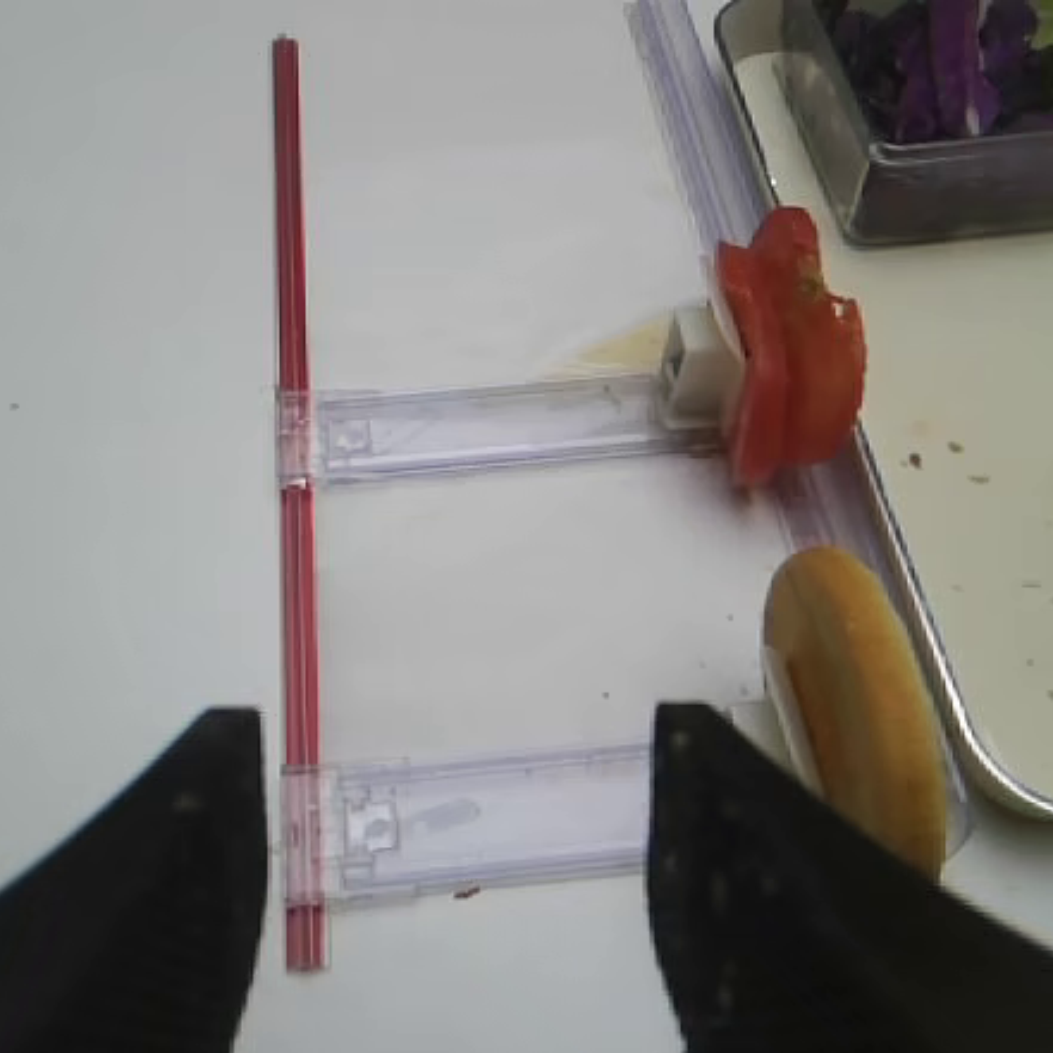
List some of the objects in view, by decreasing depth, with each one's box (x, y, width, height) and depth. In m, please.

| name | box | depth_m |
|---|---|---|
| red tomato slice | [716, 244, 74, 245] | 0.353 |
| red tomato slice | [752, 208, 115, 258] | 0.352 |
| red strip | [272, 36, 55, 936] | 0.317 |
| round flat bread | [764, 547, 184, 329] | 0.265 |

